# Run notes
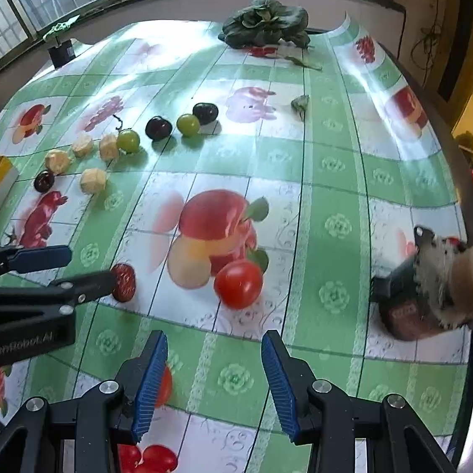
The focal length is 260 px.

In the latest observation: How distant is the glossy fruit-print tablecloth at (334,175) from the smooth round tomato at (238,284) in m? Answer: 0.140 meters
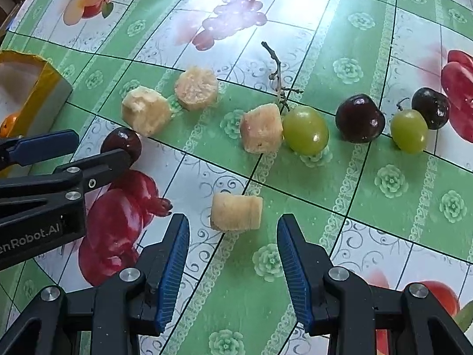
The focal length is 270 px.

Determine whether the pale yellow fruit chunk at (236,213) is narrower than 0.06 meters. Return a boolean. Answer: true
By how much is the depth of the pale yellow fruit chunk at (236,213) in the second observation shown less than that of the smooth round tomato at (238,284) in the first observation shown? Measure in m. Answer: 0.024 meters
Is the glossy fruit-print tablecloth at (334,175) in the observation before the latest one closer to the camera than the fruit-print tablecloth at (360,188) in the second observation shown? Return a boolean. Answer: false
